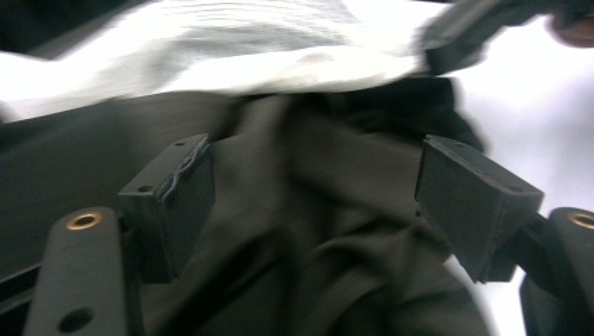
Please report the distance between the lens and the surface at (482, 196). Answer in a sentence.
From the look of it, the surface at (482, 196) is 7.3 cm from the camera.
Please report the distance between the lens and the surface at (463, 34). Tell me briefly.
The surface at (463, 34) is at a depth of 16.0 cm.
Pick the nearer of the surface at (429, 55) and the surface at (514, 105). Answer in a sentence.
Of the surface at (514, 105) and the surface at (429, 55), the one nearer the lens is the surface at (429, 55).
